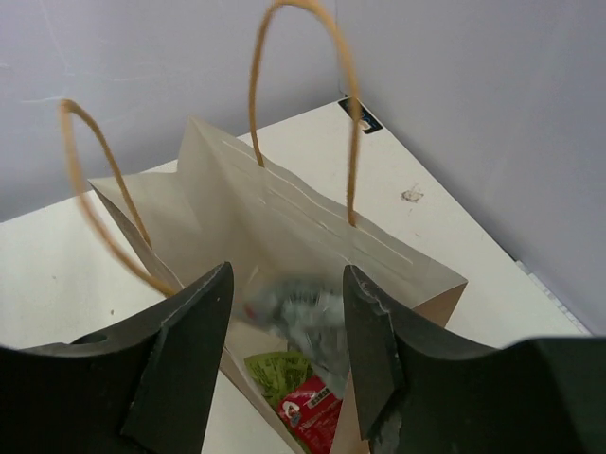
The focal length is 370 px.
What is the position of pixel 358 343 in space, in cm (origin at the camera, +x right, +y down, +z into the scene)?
(1.7, 3.4, 11.3)

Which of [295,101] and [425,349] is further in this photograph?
[295,101]

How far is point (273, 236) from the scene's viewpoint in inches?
11.27

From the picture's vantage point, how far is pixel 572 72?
32.1 cm

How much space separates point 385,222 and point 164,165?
39.1cm

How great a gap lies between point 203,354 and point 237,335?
1.089 feet

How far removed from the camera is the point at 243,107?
0.682 metres

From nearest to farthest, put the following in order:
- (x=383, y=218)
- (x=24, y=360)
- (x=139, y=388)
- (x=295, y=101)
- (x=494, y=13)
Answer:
1. (x=24, y=360)
2. (x=139, y=388)
3. (x=494, y=13)
4. (x=383, y=218)
5. (x=295, y=101)

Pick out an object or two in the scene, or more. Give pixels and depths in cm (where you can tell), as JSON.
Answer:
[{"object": "silver-grey packet", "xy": [303, 313]}, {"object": "light green packet", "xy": [275, 368]}, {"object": "bag", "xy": [284, 218], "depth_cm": 25.3}, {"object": "red packet", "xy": [311, 411]}]

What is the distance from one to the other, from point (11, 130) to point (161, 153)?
219mm

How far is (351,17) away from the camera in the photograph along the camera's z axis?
59.7 cm

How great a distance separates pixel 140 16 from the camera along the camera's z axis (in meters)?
0.512

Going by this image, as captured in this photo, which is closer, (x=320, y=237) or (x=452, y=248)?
(x=320, y=237)

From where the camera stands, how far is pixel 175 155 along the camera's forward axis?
695 millimetres

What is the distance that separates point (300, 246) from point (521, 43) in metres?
0.301

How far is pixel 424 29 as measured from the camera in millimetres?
466

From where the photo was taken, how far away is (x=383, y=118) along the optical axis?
25.57 inches

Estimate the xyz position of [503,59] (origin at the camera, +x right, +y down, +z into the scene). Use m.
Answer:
(0.207, -0.180, 0.380)
